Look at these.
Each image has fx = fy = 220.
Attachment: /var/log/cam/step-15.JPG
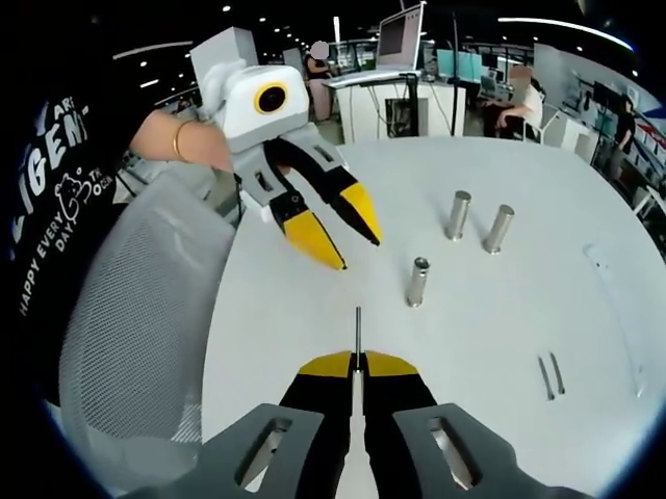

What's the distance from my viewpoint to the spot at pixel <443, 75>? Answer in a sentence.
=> I'd say 118.6 centimeters.
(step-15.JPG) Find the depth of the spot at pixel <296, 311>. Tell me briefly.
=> About 22.5 centimeters from the camera.
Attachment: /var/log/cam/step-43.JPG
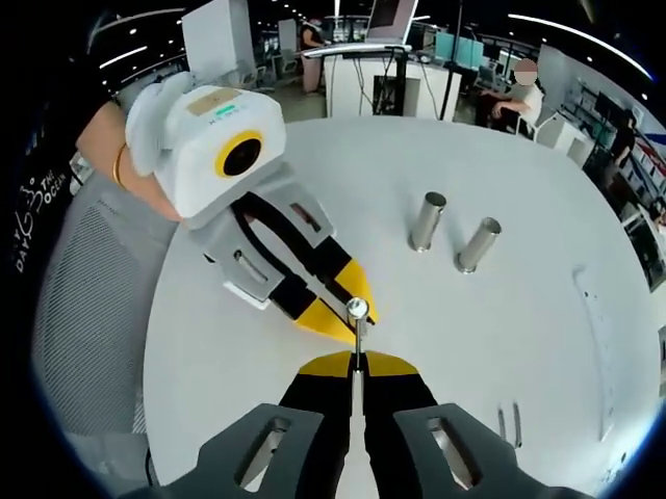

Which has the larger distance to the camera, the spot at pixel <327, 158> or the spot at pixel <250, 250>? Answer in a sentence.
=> The spot at pixel <327, 158>, it's more distant.
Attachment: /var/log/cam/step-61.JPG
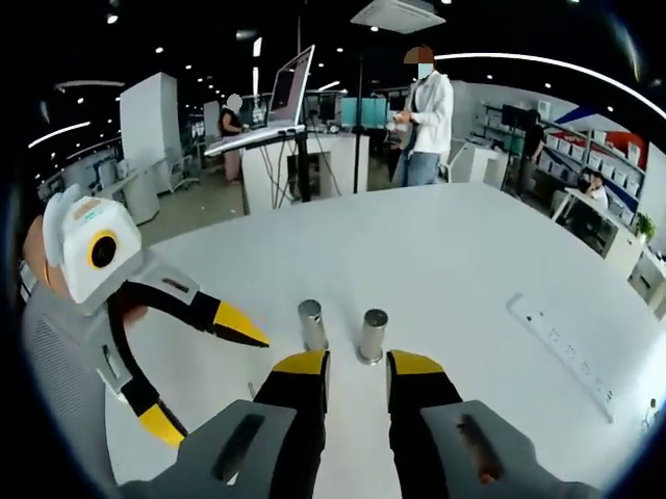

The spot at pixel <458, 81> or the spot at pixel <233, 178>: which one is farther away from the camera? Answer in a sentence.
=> The spot at pixel <458, 81> lies farther out.
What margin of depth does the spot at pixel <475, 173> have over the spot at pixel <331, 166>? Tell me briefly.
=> by 76.7 centimeters
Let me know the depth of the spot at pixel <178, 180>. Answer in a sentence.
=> The spot at pixel <178, 180> sits about 297.6 centimeters away.
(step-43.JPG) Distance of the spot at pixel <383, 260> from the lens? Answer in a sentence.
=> The spot at pixel <383, 260> sits about 21.6 centimeters away.
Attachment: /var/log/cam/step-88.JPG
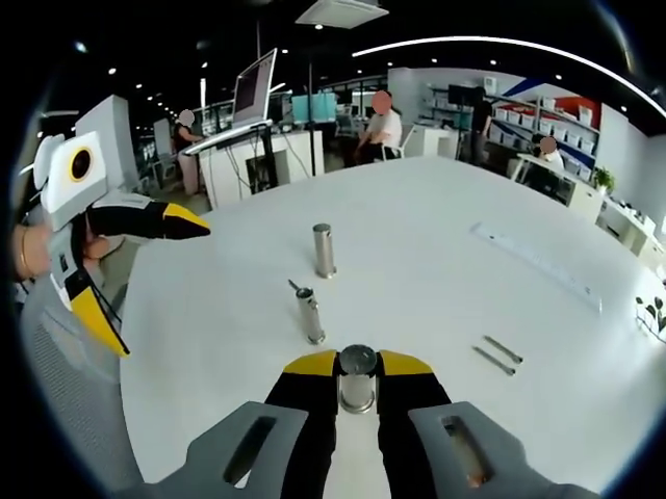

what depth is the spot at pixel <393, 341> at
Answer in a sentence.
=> The spot at pixel <393, 341> sits about 19.1 centimeters away.
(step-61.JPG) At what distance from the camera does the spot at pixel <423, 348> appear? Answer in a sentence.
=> The camera is 21.0 centimeters from the spot at pixel <423, 348>.
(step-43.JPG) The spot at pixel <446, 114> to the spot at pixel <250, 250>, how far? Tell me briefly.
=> Straight line: 216.0 centimeters.
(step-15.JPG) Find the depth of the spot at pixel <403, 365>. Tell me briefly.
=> Roughly 8.5 centimeters.
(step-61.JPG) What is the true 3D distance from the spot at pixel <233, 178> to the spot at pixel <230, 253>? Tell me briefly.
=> About 349.4 centimeters apart.
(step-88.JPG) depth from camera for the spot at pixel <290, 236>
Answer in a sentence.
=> I'd say 34.5 centimeters.
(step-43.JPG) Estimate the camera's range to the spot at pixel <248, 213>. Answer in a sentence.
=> It's 14.5 centimeters away.
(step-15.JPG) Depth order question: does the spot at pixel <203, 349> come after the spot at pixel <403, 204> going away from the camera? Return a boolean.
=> False
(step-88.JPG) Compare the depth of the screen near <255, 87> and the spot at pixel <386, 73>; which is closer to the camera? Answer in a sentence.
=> That would be the screen near <255, 87>.
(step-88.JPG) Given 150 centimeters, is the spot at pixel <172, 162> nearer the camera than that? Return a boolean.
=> False
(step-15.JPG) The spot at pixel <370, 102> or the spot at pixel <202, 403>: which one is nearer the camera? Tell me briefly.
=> The spot at pixel <202, 403>, it seems.
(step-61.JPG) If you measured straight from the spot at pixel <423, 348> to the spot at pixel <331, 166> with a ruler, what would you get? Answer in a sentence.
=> It's about 195.7 centimeters.
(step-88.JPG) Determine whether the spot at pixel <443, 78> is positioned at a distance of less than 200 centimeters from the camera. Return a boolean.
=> False
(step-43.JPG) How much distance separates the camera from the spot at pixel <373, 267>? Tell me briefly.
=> 21.2 centimeters or so.
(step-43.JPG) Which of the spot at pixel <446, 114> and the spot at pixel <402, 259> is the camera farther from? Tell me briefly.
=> The spot at pixel <446, 114>.
